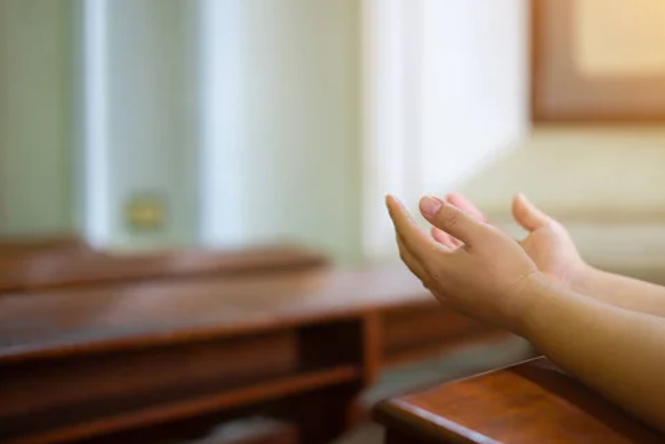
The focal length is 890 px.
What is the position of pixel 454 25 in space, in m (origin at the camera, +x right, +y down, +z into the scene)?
(0.28, -0.44, 2.00)

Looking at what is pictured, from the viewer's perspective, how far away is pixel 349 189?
2099 millimetres

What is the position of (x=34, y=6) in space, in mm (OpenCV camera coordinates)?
(-792, -572, 2377)

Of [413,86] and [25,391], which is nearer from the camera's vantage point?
[25,391]

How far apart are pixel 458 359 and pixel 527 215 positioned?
1215 mm

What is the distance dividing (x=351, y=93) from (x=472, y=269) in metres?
1.48

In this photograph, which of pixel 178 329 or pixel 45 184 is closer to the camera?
pixel 178 329

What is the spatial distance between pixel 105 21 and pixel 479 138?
1.03 meters

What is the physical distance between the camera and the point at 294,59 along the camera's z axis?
2.13 meters

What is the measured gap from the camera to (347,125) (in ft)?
6.87

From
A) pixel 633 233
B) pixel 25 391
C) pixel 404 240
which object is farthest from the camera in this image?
pixel 633 233

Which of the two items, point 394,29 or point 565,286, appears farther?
point 394,29

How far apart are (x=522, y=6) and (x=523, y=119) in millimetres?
254

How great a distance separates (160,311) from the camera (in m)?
1.20

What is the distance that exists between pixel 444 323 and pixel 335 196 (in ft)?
2.23

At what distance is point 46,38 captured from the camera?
2370 mm

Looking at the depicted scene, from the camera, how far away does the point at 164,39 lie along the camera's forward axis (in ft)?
7.50

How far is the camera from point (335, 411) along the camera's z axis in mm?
1304

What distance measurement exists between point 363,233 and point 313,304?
82cm

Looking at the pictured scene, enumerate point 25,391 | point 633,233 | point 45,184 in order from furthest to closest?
point 45,184
point 633,233
point 25,391

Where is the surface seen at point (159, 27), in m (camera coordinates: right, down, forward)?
(-0.45, -0.50, 2.29)

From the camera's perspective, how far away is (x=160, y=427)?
111cm

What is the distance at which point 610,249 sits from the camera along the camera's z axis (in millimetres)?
1952
